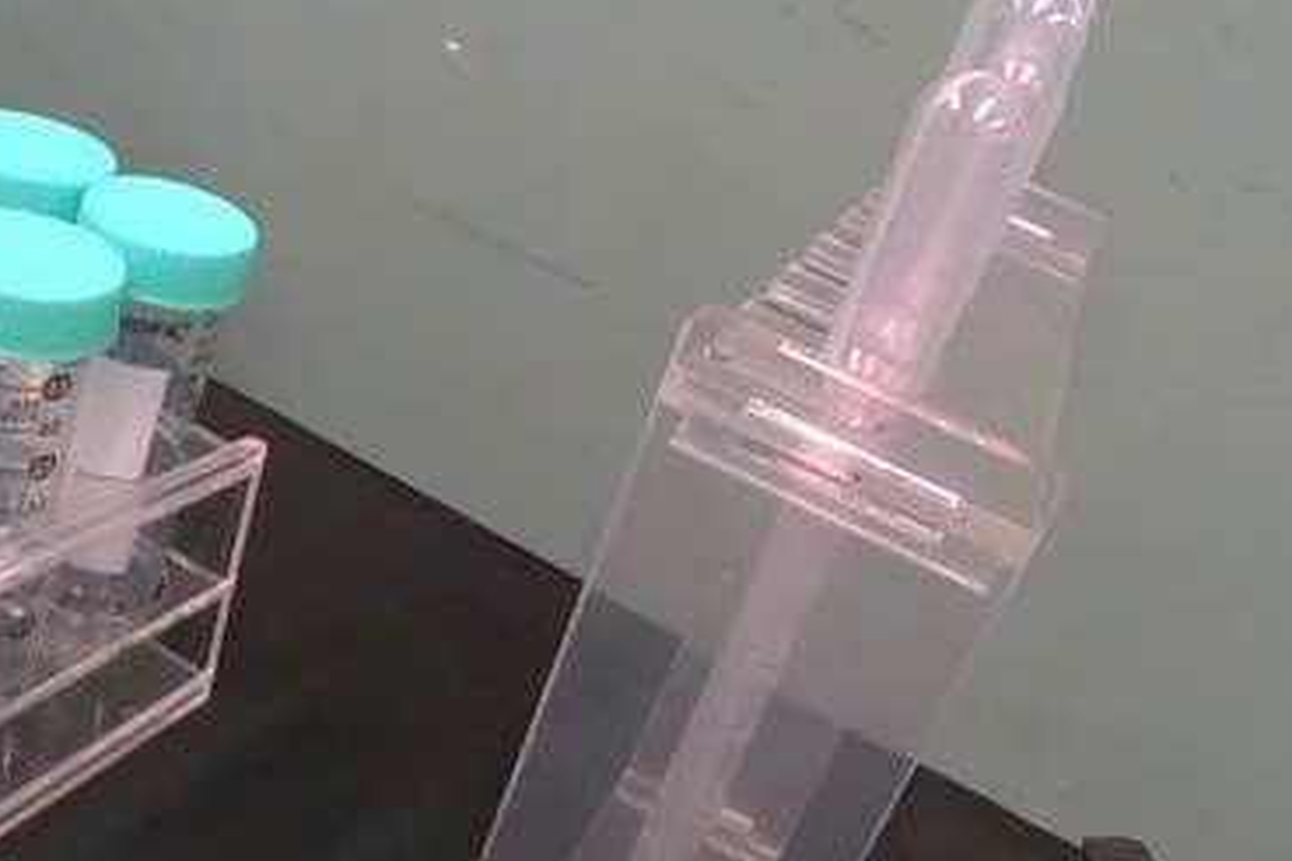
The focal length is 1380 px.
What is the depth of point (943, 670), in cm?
15.6
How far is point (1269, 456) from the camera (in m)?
0.617
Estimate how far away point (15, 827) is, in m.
0.287
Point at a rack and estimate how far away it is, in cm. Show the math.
Pixel: (786, 733)
Edges: (568, 636), (912, 764)
Size in pixels = √((912 - 568)² + (764 - 636)²) = 367 px
Physical size ≈ 4.4 cm
Depth = focal length × physical size / size in pixels = 1380 × 4.4 / 367 = 16.5 cm
